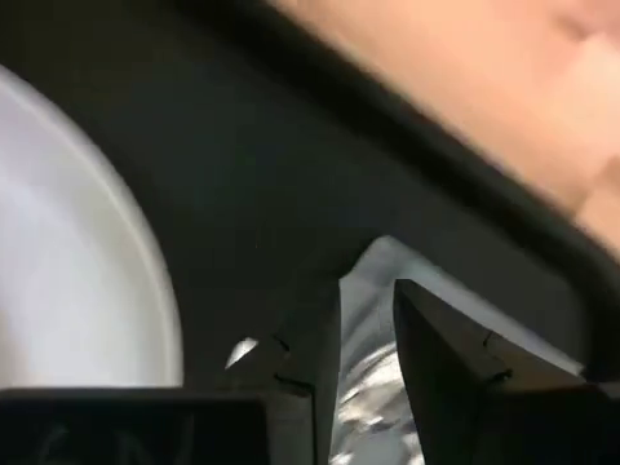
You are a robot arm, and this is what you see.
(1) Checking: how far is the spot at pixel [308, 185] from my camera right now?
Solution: about 19.7cm
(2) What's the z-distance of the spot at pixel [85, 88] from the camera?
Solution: about 18.4cm
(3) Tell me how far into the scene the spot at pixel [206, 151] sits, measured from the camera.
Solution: about 19.1cm
